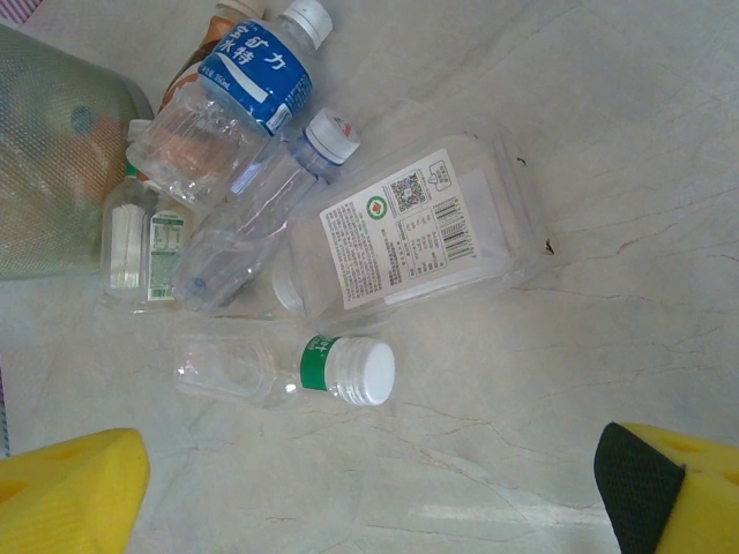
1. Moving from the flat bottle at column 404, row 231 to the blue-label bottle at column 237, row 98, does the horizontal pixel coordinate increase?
no
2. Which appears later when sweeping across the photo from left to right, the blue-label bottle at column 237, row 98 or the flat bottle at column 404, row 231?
the flat bottle
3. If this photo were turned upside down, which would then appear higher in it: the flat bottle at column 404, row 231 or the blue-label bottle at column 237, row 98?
the flat bottle
